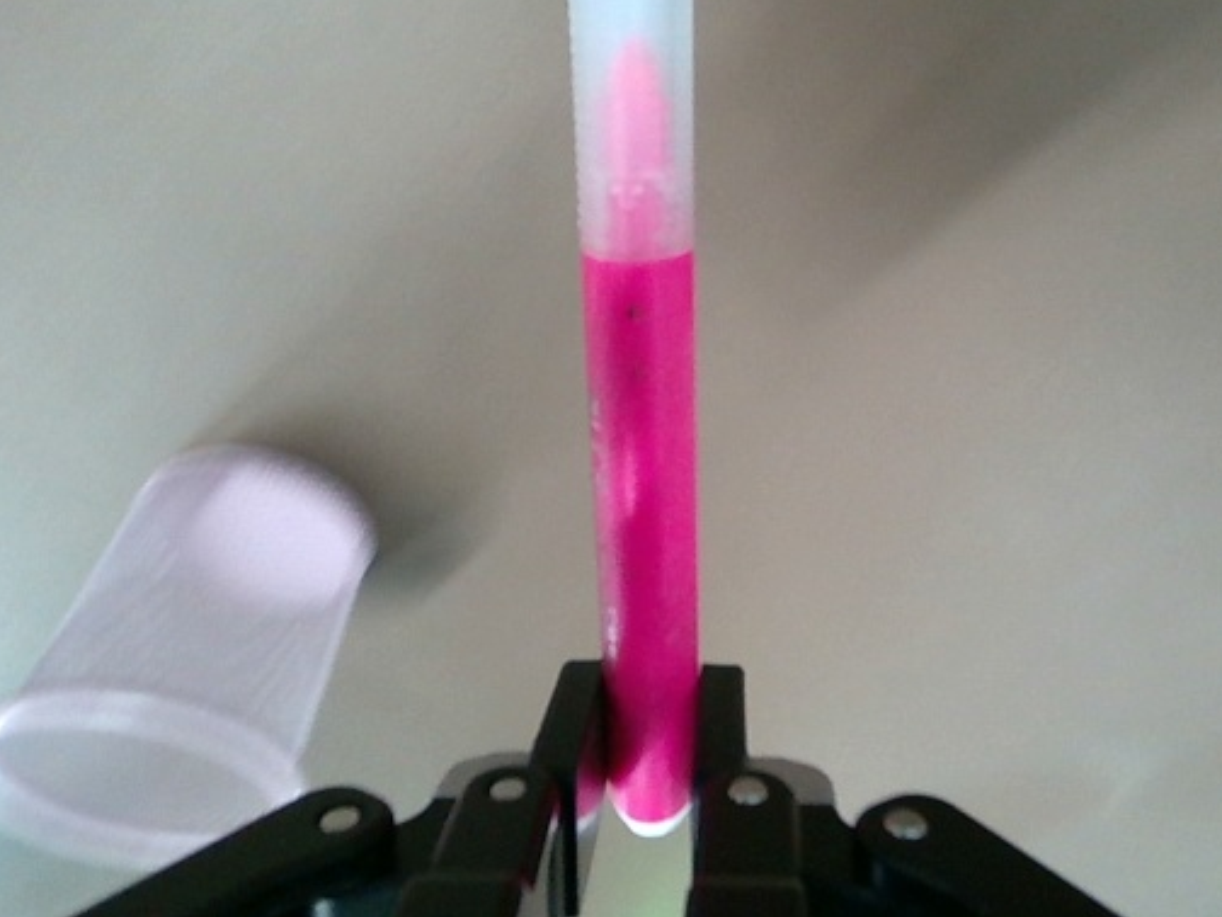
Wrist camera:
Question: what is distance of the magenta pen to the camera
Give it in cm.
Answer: about 12.6 cm

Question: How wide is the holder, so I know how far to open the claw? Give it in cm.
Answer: about 8.5 cm

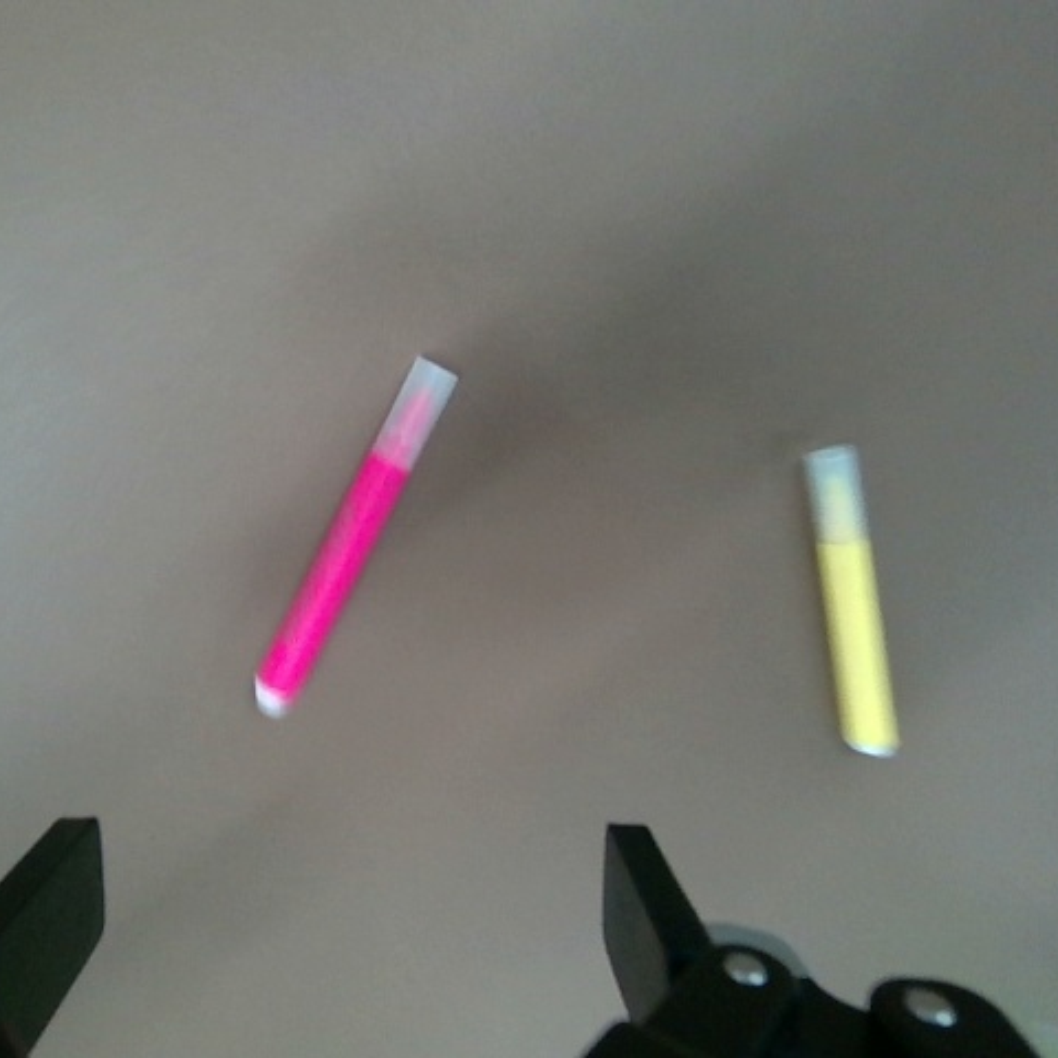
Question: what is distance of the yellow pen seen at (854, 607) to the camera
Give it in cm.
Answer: about 33.9 cm

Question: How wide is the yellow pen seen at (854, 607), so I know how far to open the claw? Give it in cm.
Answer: about 2.2 cm

